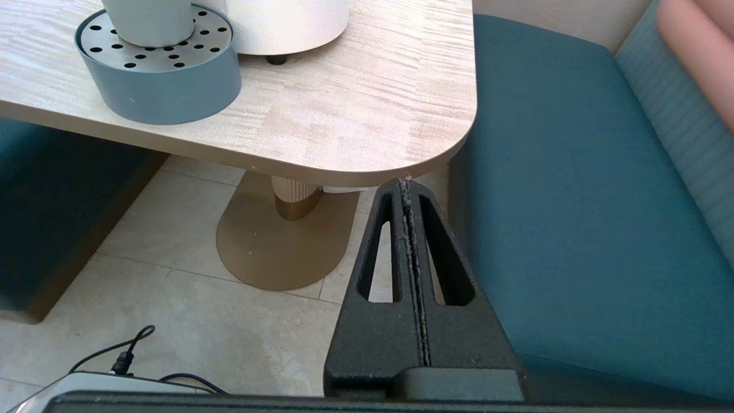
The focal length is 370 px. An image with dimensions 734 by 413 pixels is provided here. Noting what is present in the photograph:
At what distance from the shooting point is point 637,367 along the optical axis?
0.56 meters
